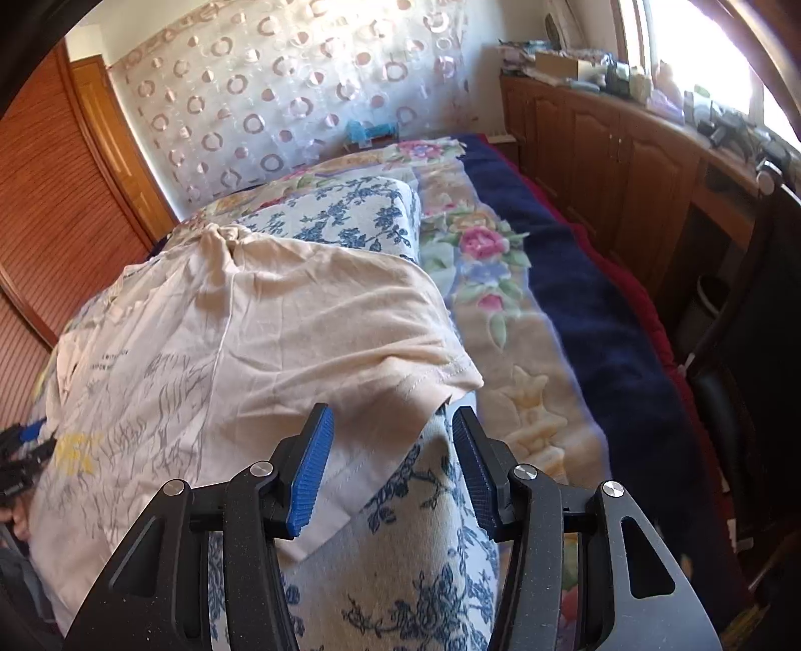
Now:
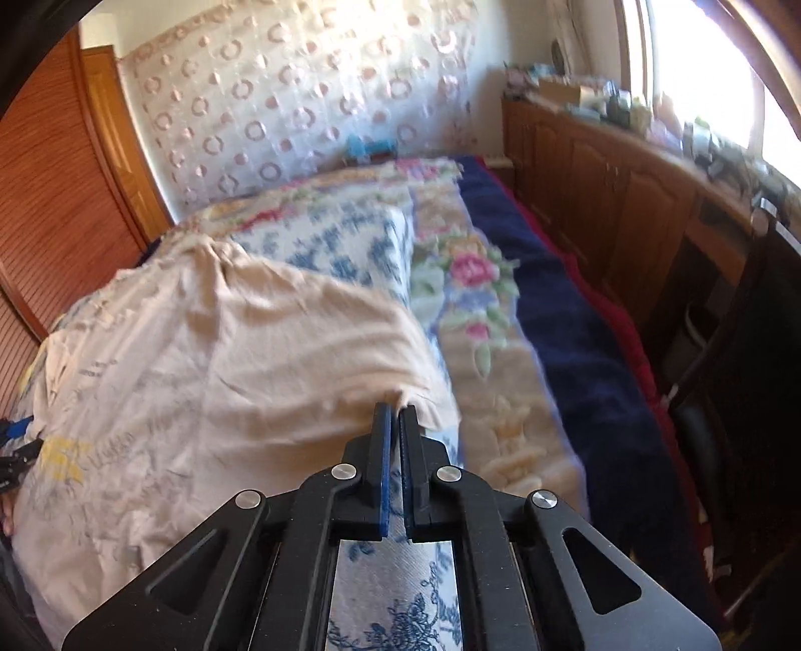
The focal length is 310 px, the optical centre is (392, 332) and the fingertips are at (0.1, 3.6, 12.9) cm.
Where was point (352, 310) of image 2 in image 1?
[363, 275]
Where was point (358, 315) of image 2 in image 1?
[369, 279]
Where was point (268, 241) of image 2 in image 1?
[274, 220]
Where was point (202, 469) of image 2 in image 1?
[209, 445]
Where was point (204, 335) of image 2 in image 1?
[213, 312]
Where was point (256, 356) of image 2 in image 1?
[266, 327]
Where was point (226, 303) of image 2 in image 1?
[235, 279]
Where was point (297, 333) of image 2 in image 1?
[307, 301]
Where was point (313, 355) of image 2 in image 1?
[325, 320]
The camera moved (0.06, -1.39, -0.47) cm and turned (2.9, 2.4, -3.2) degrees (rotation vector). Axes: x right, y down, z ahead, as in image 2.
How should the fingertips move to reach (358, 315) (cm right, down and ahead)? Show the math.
Match in image 1: (369, 279)
Lens distortion: small
Without the rotation = (369, 279) rotated by (-2.9, -2.4, 3.2) degrees = (359, 293)
Disparity in y = 293 − 315 = -22 px
Pixels from centre = 293 − 332 = -39 px
Depth = (focal length × move down − pixels from centre × move ahead) / disparity = (310 × (-1.39) − (-39) × (-0.47)) / (-22) = (-430.9 − 18.33) / (-22) = -449.23 / (-22) = 20.4 cm
Right of the camera = (x − centre x) × depth / focal length = (358 − 392) × 20.4 / 310 = -2.2 cm
Down from the camera = (y − centre y) × depth / focal length = (315 − 332) × 20.4 / 310 = -1.1 cm
From the fingertips = (right, down, depth) − fingertips = (-2.2, -1.1, 20.4) − (0.1, 3.6, 12.9) = (-2.3, -4.7, 7.5) cm
Is that point where the fingertips would close? no
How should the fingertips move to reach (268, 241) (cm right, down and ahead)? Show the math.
Match in image 1: (274, 220)
Lens distortion: too large to triangulate
Depth ≈ 30.2 cm
Right of the camera ≈ -13.3 cm
Down from the camera ≈ -9.7 cm
From the fingertips = (right, down, depth) − fingertips = (-13.3, -9.7, 30.2) − (0.1, 3.6, 12.9) = (-13.4, -13.3, 17.3) cm
Is that point where the fingertips would close? no
